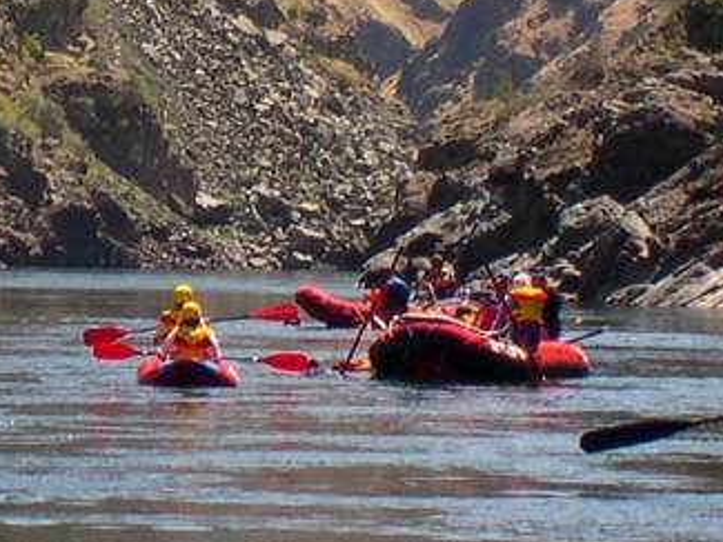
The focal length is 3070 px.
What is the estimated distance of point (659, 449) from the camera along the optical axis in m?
37.4

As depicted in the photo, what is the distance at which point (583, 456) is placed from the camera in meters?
36.0

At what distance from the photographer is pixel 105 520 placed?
27783mm

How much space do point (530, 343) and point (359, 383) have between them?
313 centimetres

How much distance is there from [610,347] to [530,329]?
16.3 m

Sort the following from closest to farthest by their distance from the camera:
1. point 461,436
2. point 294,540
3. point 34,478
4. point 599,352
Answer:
point 294,540
point 34,478
point 461,436
point 599,352

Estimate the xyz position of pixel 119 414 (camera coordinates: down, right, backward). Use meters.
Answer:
(1.97, -3.33, -42.05)

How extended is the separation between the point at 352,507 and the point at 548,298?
2581 cm

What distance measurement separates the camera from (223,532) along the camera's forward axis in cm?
2715

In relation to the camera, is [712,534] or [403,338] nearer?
[712,534]

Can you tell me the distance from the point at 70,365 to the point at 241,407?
12074mm

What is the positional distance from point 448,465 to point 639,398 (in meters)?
13.6

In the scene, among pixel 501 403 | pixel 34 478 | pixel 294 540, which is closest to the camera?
pixel 294 540

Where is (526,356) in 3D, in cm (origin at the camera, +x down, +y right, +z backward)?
(143, 276, -5155)

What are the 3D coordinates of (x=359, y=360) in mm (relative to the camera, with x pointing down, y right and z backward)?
(1602, -42, -54611)

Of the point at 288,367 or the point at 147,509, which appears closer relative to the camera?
the point at 147,509

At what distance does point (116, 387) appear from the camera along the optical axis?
48.5 m

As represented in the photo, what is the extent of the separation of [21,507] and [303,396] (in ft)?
60.6

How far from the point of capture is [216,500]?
29834 mm

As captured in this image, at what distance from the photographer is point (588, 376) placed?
54.1m

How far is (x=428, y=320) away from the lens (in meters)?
50.9

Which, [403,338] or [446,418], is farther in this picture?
[403,338]

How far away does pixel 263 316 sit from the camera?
7456cm
